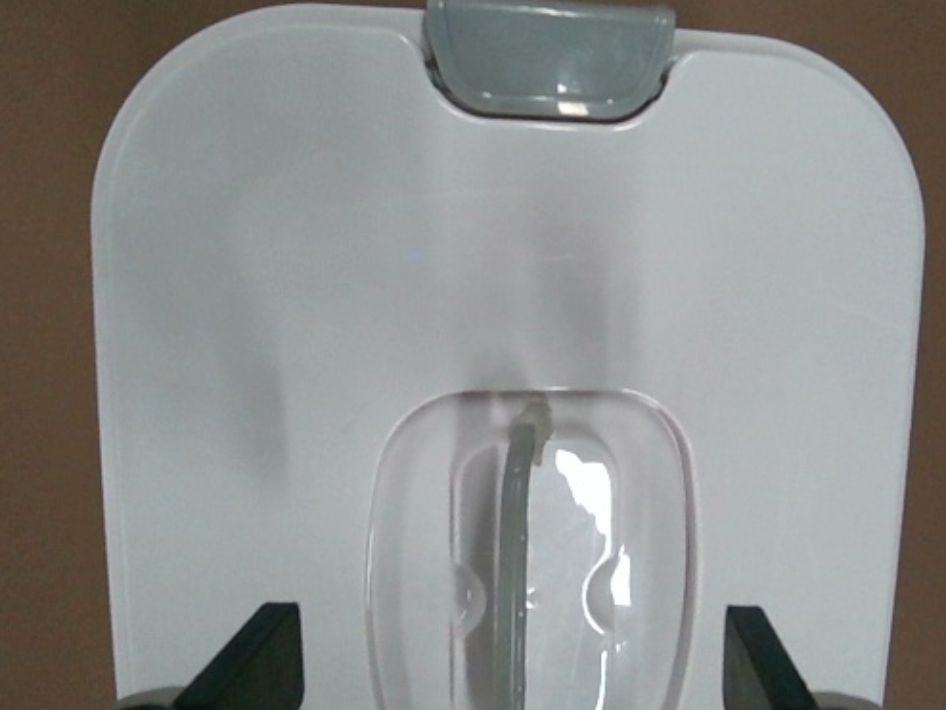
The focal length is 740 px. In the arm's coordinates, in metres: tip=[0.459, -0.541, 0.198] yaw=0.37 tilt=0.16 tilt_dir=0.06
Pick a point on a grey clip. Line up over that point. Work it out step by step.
Grey clip: at (512, 58)
Spot straight below the gripper: (501, 585)
Error right in the picture ~ 0.008 m
Error up in the picture ~ 0.136 m
Picture right, in the arm's axes = (cos(yaw), sin(yaw)) = (cos(0.37), sin(0.37)) = (0.932, 0.362)
Picture up, in the arm's axes = (-sin(yaw), cos(yaw)) = (-0.362, 0.932)
Move = error right * picture right + error up * picture up = 0.008 * (0.932, 0.362) + 0.136 * (-0.362, 0.932) = (-0.042, 0.130) m
New position = tip + move = (0.459, -0.541) + (-0.042, 0.130) = (0.417, -0.411) m
Length of the move = sqrt((-0.042)**2 + 0.130**2) = 0.137 m
Lined up before the move (within 0.02 m)? 0.137 >= 0.02, so no
